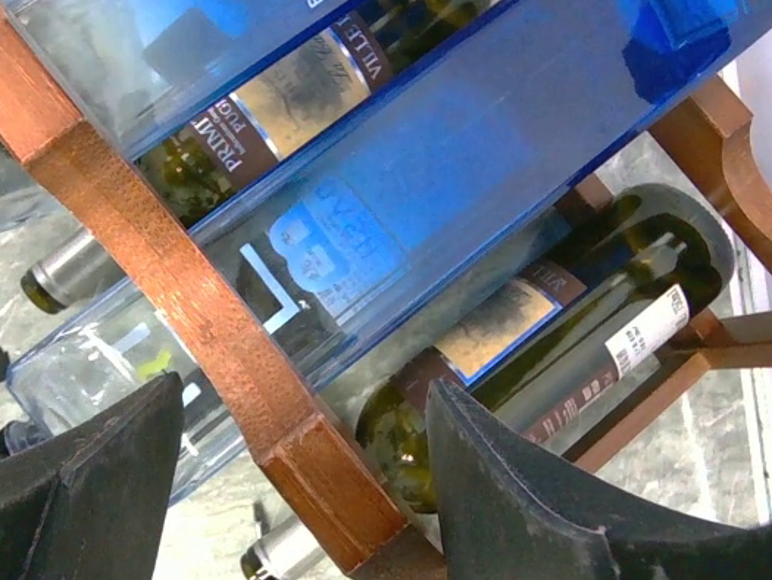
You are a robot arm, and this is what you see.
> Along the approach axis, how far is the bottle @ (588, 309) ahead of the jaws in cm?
Looks like 11.5 centimetres.
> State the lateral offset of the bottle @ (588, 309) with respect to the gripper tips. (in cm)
13.1 centimetres right, approximately.
